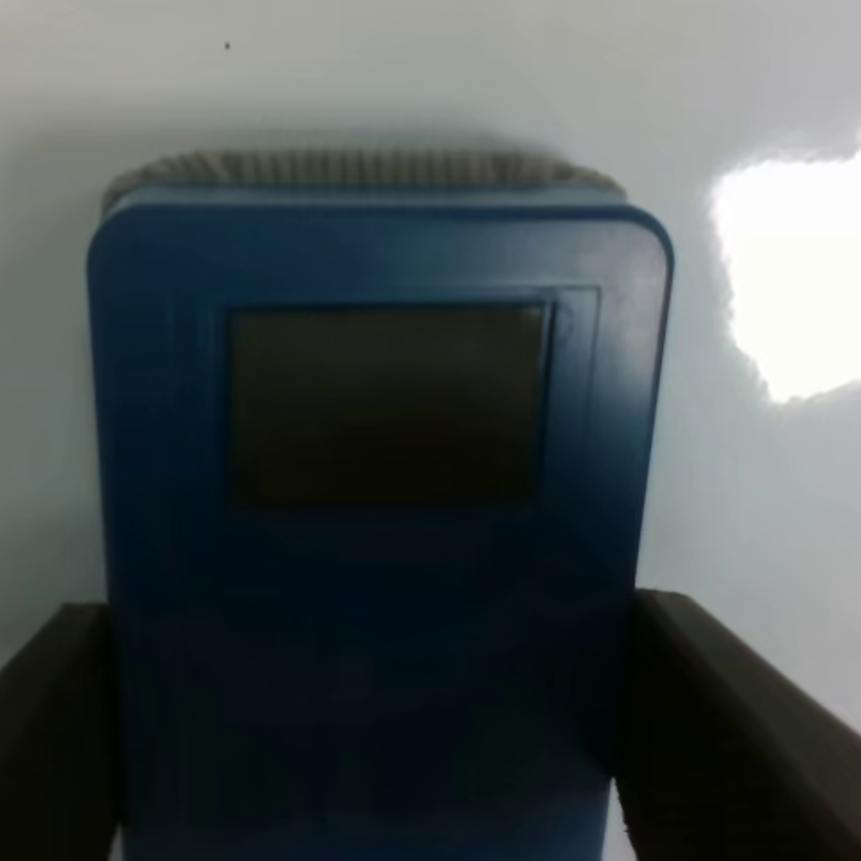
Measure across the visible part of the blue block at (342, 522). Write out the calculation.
Actual size ≈ 5.2 cm
Edges: (106, 522), (639, 522)
Apparent size = 639 - 106 = 533 px
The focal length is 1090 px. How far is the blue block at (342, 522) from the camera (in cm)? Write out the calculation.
Distance = focal length * actual size / apparent size = 1090 * 5.2 / 533 = 10.6 cm
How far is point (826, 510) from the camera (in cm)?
13.0
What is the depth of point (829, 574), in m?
0.133
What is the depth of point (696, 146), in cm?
11.7
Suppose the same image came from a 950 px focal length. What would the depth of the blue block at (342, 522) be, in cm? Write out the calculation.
Distance = focal length * actual size / apparent size = 950 * 5.2 / 533 = 9.3 cm
